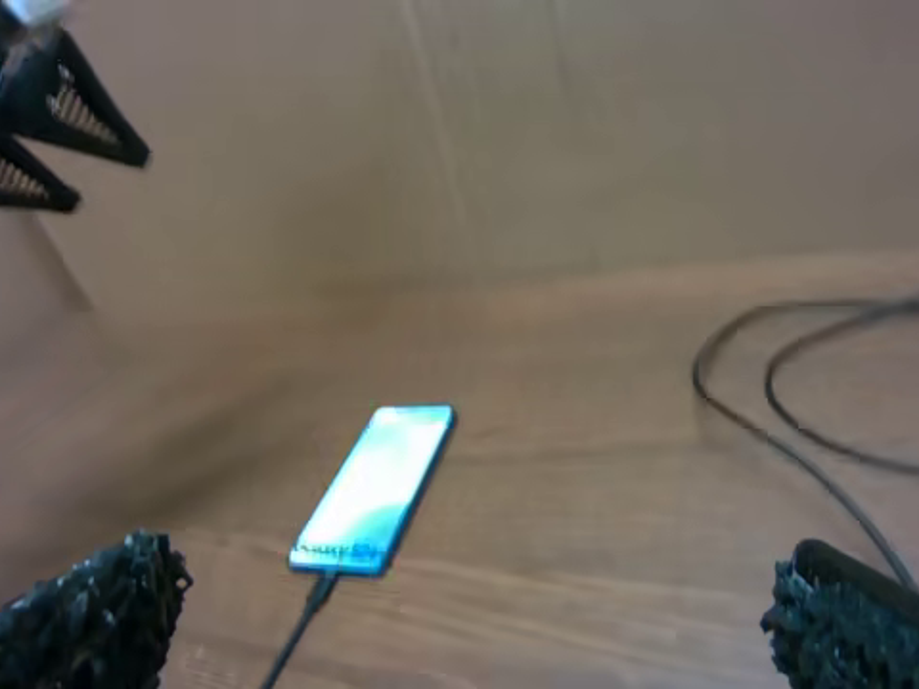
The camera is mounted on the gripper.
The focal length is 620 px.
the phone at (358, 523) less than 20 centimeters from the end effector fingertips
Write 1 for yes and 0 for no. 0
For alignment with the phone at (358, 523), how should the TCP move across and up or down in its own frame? left 8.9 centimeters and down 21.7 centimeters
